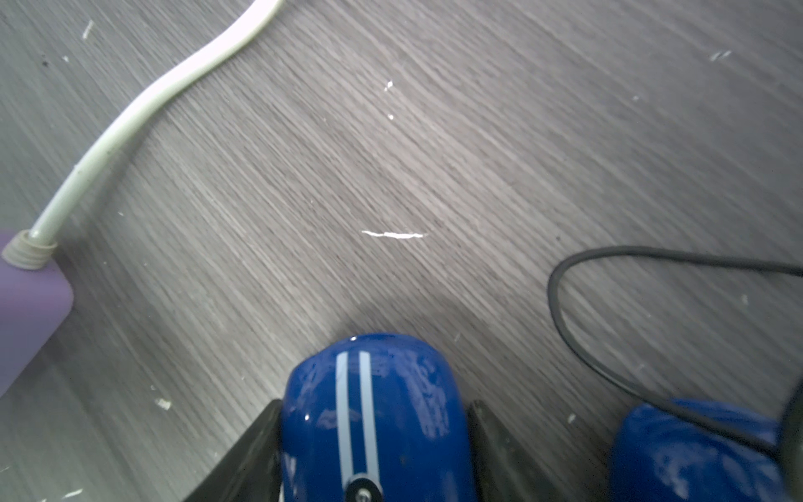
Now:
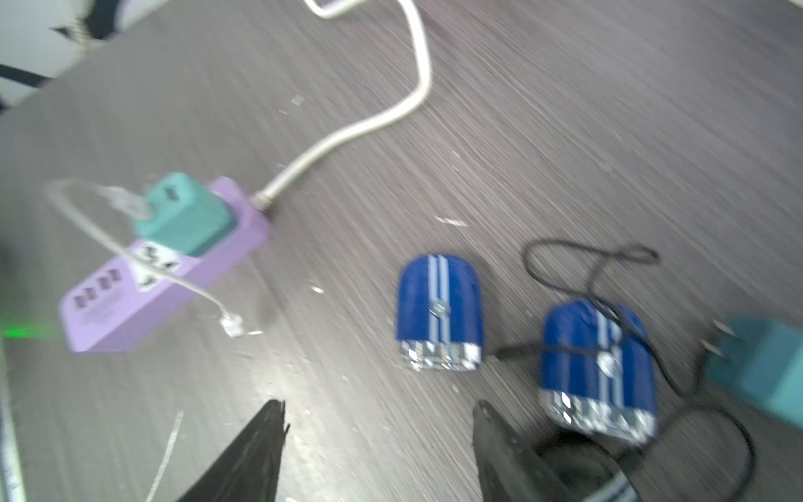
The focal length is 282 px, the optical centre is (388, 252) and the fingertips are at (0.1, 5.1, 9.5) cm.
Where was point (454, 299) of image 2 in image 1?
[390, 473]
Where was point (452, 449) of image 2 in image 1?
out of view
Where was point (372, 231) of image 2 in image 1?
[247, 274]
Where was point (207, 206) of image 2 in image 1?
out of view
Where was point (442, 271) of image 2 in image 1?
[363, 398]
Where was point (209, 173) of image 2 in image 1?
out of view
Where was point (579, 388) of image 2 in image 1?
out of view
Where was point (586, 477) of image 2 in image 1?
out of view
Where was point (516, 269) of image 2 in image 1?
[535, 322]
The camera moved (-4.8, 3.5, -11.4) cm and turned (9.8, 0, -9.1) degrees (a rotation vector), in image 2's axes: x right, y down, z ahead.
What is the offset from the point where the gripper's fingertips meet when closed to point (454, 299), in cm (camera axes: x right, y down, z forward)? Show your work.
Match in image 1: (390, 473)
Lens distortion: small
With the camera's turn undone = (390, 473) rotated by (-9.8, 0, 9.1) degrees = (345, 561)
Disparity in y = 561 - 299 = 262 px
Pixels from centre = 561 - 252 = 309 px
Depth = (focal length * move down - pixels from centre * move ahead) / disparity = (282 * 3.5 - 309 * (-11.4)) / 262 = (987 - (-3522.6)) / 262 = 4509.6 / 262 = 17.2 cm
Right of the camera ~ 4.1 cm
Down from the camera ~ 2.7 cm
Offset = (right, down, depth) - fingertips = (4.1, 2.7, 17.2) - (0.1, 5.1, 9.5) = (4.0, -2.4, 7.7) cm
Is that point where the fingertips would close? no
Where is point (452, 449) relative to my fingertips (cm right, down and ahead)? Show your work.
Match in image 1: out of view, so can't triangulate
Depth ~ 18.1 cm
Right of the camera ~ 4.2 cm
Down from the camera ~ 11.8 cm
Offset = (right, down, depth) - fingertips = (4.2, 11.8, 18.1) - (0.1, 5.1, 9.5) = (4.1, 6.7, 8.6) cm
Is that point where the fingertips would close? no
